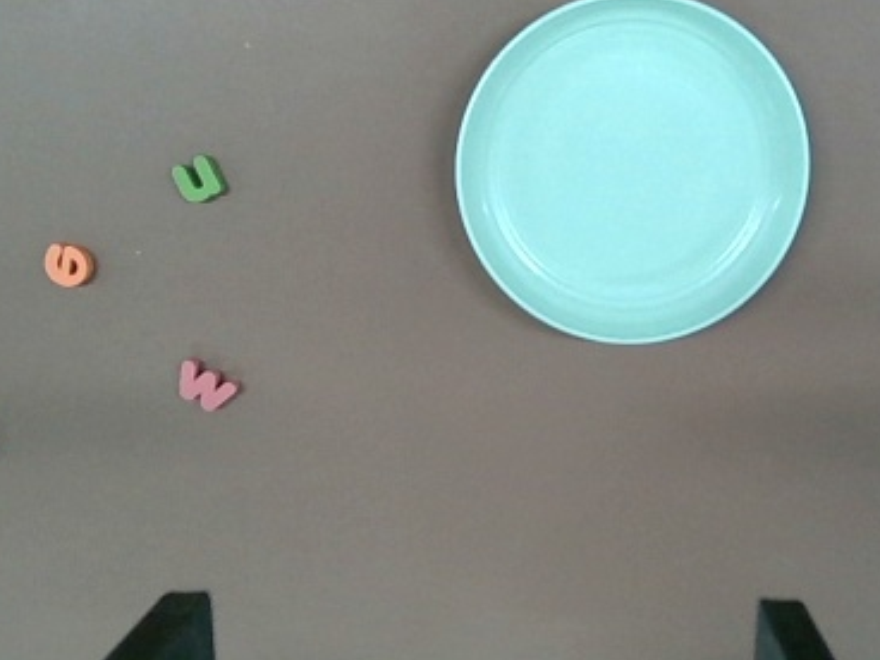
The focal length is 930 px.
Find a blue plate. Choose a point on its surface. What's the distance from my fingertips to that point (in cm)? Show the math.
Where the fingertips would meet: pixel (492, 620), depth ≈ 16.4 cm
Blue plate: pixel (634, 135), depth ≈ 53.6 cm
Forward = object depth - fingertip depth = 53.6 - 16.4 = 37.2 cm
Right of the fingertips ≈ 5.8 cm
Down from the fingertips ≈ -14.6 cm
Total distance = √(forward² + right² + down²) = √(37.2² + 5.8² + (-14.6)²) = 40.4 cm
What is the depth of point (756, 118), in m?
0.529
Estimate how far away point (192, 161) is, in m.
0.542
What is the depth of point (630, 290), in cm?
55.3
